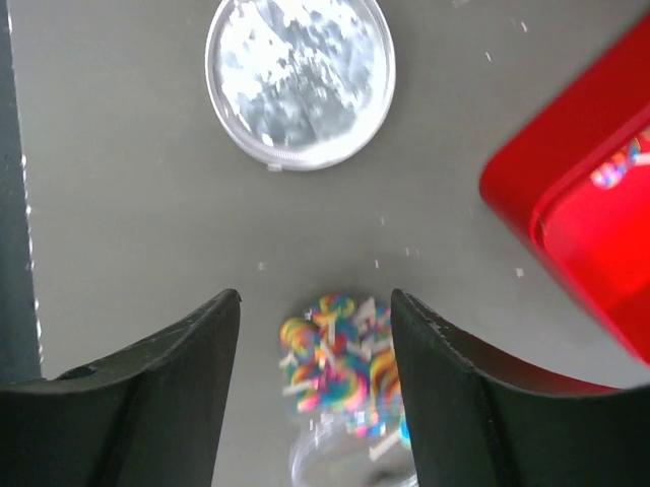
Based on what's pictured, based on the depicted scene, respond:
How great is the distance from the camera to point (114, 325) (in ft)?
0.797

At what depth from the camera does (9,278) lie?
221 mm

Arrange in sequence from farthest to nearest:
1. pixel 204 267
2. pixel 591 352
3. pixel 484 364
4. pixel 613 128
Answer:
pixel 591 352 > pixel 204 267 > pixel 613 128 > pixel 484 364

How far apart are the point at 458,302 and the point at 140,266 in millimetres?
209

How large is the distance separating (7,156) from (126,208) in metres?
0.057

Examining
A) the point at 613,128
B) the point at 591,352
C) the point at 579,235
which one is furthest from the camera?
the point at 591,352

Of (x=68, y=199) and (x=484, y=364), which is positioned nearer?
(x=484, y=364)

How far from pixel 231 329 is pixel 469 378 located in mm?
78

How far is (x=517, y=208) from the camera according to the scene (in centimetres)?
20.2

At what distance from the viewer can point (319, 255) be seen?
0.796 feet

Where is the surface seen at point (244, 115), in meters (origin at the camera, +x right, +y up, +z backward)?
(-0.040, 0.065, -0.195)

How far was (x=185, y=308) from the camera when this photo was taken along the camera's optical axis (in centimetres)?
24.6

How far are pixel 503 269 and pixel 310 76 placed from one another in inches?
7.18

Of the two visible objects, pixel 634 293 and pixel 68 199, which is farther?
pixel 634 293

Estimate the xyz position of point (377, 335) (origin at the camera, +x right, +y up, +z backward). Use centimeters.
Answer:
(3.0, -5.1, -23.1)

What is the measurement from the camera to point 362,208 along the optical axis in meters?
0.232

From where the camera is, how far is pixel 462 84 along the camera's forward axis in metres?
0.206

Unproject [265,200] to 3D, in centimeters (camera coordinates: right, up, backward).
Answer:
(-3.3, 2.6, -21.9)

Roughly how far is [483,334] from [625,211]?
0.414ft

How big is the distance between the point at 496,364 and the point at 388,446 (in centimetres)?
14.5

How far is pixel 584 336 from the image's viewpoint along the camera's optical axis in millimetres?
325

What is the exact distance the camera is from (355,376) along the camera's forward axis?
198 millimetres

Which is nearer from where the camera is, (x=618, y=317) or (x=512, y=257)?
(x=512, y=257)
